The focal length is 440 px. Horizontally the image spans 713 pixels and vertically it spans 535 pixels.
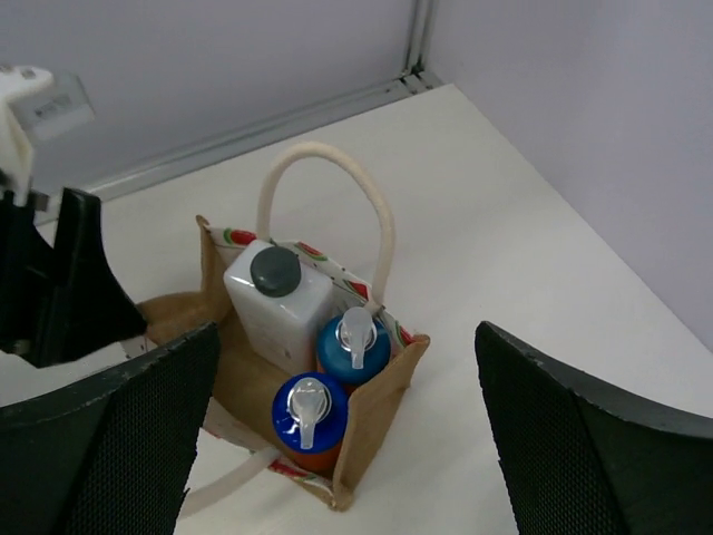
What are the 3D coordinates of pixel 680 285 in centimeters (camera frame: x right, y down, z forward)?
(37.2, 1.7, 49.7)

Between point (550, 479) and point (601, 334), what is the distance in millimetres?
472

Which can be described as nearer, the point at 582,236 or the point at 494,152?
the point at 582,236

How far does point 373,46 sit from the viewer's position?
27.02 inches

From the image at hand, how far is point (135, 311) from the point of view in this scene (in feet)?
1.020

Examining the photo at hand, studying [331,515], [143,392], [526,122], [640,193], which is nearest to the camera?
[143,392]

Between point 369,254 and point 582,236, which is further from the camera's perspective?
point 582,236

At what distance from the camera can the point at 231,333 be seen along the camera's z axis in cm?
46.7

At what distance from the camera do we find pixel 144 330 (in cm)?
33.1

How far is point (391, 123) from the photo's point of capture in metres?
0.647

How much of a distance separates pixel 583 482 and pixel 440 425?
377 millimetres

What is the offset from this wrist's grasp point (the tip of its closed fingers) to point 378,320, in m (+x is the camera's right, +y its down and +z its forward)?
(0.021, 0.018, 0.193)

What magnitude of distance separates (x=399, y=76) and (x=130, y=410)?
0.749m

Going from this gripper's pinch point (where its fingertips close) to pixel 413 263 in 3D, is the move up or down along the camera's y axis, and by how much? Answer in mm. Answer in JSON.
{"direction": "up", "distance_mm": 29}

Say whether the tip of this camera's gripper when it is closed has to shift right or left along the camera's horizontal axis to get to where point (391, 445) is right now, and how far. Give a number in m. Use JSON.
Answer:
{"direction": "right", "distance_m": 0.038}

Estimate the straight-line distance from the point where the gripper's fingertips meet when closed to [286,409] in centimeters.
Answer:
17.0

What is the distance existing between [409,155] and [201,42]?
30.8 cm

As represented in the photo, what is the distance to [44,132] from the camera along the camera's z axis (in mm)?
231

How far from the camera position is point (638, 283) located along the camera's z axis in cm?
53.6

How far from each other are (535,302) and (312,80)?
0.468 m

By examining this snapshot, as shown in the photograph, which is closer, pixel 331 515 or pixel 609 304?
pixel 331 515

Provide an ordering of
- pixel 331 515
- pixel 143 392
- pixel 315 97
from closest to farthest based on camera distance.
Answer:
pixel 143 392
pixel 331 515
pixel 315 97

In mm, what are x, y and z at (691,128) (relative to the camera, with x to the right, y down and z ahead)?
(324, -138, 418)

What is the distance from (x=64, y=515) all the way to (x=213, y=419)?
294mm

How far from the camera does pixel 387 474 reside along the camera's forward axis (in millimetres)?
410

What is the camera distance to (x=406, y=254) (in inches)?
20.99

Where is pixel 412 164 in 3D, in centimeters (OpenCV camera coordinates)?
(7.8, -14.8, 60.7)
